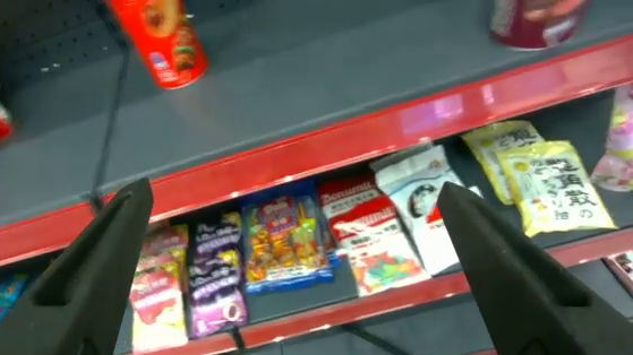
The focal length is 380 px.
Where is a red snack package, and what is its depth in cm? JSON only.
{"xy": [153, 18], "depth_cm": 38.2}
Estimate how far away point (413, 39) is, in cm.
37.4
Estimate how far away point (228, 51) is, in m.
0.47
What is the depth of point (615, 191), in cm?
65.1
